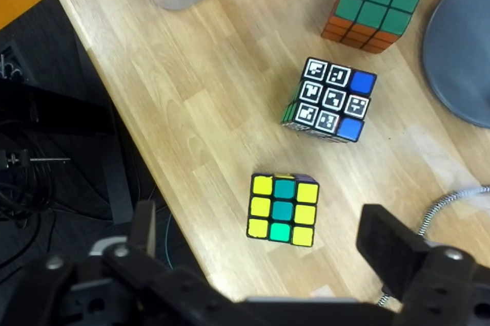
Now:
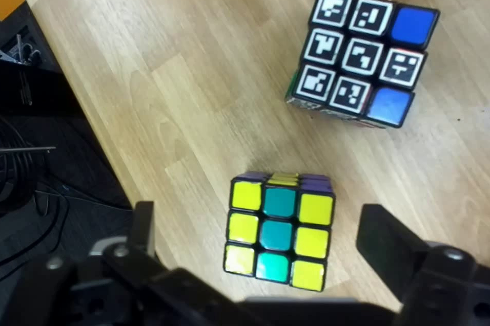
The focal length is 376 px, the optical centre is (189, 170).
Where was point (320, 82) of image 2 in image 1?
[309, 113]
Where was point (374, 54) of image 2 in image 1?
[341, 98]
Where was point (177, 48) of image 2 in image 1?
[203, 85]
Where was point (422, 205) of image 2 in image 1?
[369, 193]
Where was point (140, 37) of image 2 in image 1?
[175, 76]
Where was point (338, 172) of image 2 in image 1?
[315, 172]
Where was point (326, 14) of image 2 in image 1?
[312, 72]
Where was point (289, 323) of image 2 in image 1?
on the gripper
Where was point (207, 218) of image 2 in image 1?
[224, 207]
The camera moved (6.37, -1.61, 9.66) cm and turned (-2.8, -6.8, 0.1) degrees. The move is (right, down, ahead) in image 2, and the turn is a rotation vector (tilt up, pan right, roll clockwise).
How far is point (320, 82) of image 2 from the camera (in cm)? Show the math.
Same point in image 1: (309, 113)
Lens distortion: small
Without the rotation = (309, 113) rotated by (2.8, 6.8, -0.1) degrees = (362, 91)
Parallax in x = 362 - 320 = 42 px
Pixels from centre = 362 - 189 = 173 px
Depth = (focal length × move right - pixels from centre × move ahead) / parallax = (376 × 6.37 - 173 × 9.66) / 42 = (2395.12 - 1671.18) / 42 = 723.94 / 42 = 17.2 cm
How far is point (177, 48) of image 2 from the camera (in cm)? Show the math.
Same point in image 1: (203, 85)
Lens distortion: small
Without the rotation = (203, 85) rotated by (2.8, 6.8, -0.1) degrees = (248, 64)
Parallax in x = 248 - 177 = 71 px
Pixels from centre = 248 - 189 = 59 px
Depth = (focal length × move right - pixels from centre × move ahead) / parallax = (376 × 6.37 - 59 × 9.66) / 71 = (2395.12 - 569.94) / 71 = 1825.18 / 71 = 25.7 cm
